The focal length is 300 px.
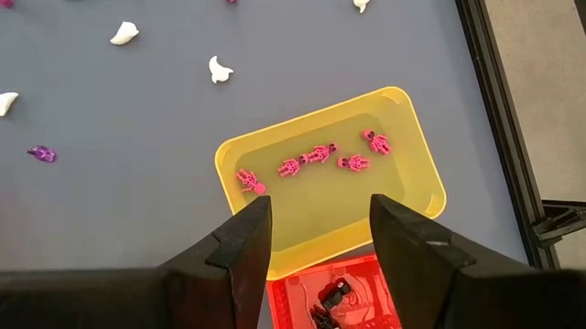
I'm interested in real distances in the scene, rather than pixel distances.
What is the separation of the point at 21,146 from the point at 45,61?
0.094 metres

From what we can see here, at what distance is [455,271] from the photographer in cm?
6.0

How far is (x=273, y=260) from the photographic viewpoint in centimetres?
30.5

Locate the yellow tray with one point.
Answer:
(402, 197)

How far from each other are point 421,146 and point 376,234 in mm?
201

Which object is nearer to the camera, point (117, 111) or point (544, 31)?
point (117, 111)

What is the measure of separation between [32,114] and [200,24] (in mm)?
201

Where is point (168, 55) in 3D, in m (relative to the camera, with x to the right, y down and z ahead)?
(-0.135, -0.119, 0.325)

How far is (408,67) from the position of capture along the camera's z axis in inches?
13.47

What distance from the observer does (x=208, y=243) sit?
0.069m

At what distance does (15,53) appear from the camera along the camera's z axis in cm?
31.4

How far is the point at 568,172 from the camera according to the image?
122.5 cm

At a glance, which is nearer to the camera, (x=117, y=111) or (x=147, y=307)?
(x=147, y=307)

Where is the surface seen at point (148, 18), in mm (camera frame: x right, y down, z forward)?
(-157, -160, 326)

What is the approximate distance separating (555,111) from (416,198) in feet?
4.514

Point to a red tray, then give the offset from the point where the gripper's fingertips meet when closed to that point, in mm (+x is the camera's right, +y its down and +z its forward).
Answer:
(361,292), offset (64, 120, 210)

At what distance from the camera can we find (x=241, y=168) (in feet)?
1.043

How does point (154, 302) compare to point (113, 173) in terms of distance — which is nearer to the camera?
point (154, 302)

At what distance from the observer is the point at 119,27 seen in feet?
1.061
